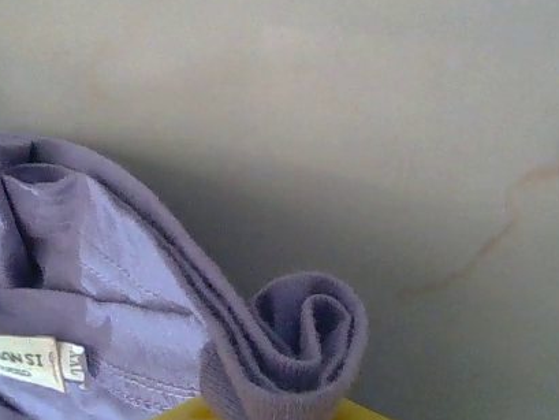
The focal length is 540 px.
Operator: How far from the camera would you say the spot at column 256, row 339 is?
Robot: 77 mm or so.
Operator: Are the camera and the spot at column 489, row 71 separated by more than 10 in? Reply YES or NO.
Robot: NO
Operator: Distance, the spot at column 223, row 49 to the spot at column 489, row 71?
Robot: Looks like 71 mm.
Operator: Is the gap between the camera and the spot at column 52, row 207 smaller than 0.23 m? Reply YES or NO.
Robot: YES
